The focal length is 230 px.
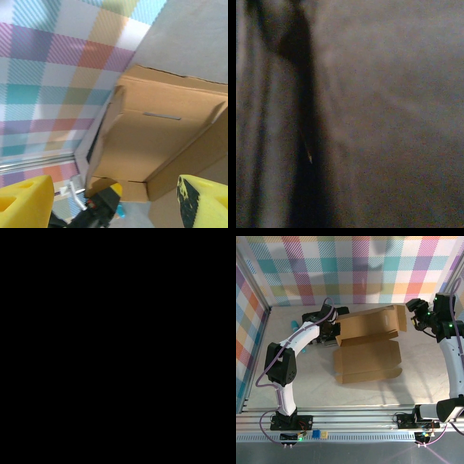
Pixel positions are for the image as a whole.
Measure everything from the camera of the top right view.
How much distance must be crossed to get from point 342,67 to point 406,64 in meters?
0.057

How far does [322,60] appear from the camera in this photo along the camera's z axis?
215 mm

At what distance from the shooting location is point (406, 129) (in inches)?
7.57

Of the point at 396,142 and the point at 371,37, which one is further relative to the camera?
the point at 371,37

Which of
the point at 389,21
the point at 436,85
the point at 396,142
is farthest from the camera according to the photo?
the point at 389,21

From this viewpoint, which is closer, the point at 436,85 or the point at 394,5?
the point at 436,85

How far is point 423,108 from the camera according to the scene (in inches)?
7.97

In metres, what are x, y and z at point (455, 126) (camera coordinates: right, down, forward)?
(0.082, 0.010, 0.194)

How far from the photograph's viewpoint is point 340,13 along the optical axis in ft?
0.774

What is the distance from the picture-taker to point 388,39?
22.7 cm

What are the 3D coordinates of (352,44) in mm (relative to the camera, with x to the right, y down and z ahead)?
(2, -65, 226)

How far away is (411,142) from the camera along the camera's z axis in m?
0.186

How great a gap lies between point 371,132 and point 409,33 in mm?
105

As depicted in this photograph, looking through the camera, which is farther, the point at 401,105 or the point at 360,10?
the point at 360,10

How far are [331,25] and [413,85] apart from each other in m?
0.098

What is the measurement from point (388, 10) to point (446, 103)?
0.354 ft

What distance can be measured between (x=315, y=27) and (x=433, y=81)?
0.119m

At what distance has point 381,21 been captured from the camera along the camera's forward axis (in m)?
0.236

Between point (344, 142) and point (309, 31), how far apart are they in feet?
0.371

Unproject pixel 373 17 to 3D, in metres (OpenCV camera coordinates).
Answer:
(0.023, -0.094, 0.237)

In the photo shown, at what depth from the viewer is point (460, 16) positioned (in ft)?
0.771

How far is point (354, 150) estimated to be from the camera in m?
0.177

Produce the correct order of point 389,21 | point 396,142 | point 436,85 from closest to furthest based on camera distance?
point 396,142 < point 436,85 < point 389,21
